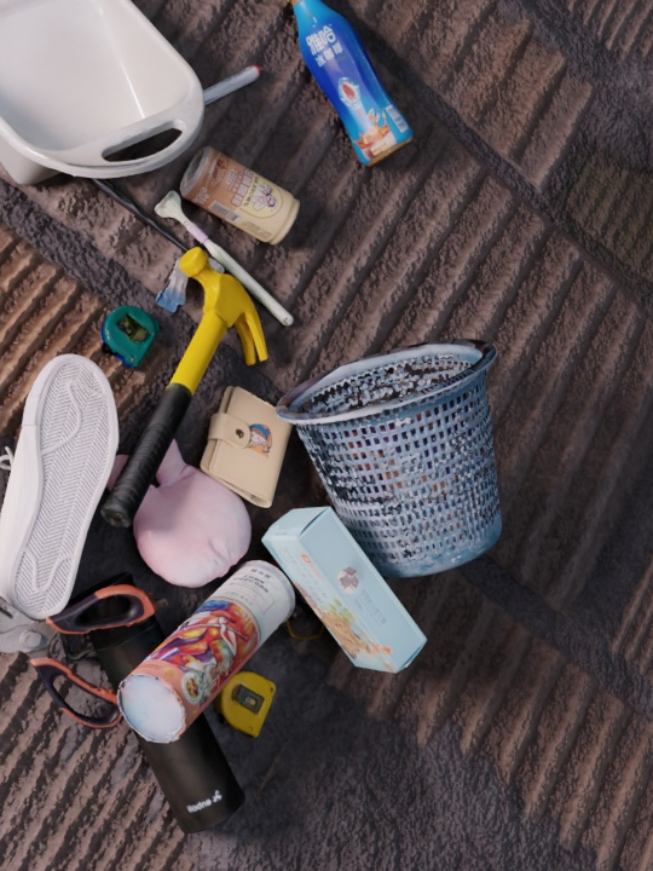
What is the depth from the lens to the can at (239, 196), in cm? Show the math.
Edges: (187, 166), (292, 226)
Real size across the view ≈ 12.6 cm
Size in pixels = sqrt((292 - 187)^2 + (226 - 166)^2) = 121 px
Focal length ≈ 1110 px
Distance = focal length * real size / size in pixels = 1110 * 12.6 / 121 = 115.6 cm
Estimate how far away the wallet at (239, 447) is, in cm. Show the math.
Edges: (258, 397), (234, 492)
Real size across the view ≈ 9.9 cm
Size in pixels = sqrt((258 - 234)^2 + (492 - 397)^2) = 98 px
Distance = focal length * real size / size in pixels = 1110 * 9.9 / 98 = 112.1 cm
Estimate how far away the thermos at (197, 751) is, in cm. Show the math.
Edges: (100, 582), (219, 824)
Real size across the view ≈ 25.4 cm
Size in pixels = sqrt((219 - 100)^2 + (824 - 582)^2) = 270 px
Distance = focal length * real size / size in pixels = 1110 * 25.4 / 270 = 104.4 cm
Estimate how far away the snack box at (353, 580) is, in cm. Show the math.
Edges: (287, 512), (402, 669)
Real size across the view ≈ 18.8 cm
Size in pixels = sqrt((402 - 287)^2 + (669 - 512)^2) = 195 px
Distance = focal length * real size / size in pixels = 1110 * 18.8 / 195 = 107.0 cm
